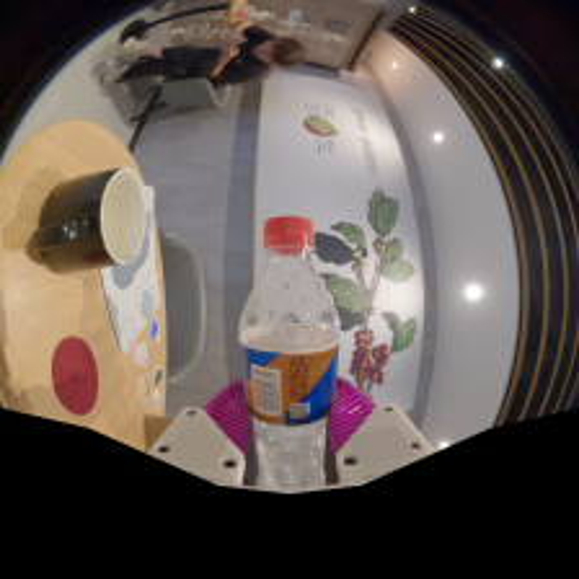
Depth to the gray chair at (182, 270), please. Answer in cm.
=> 102.8 centimetres
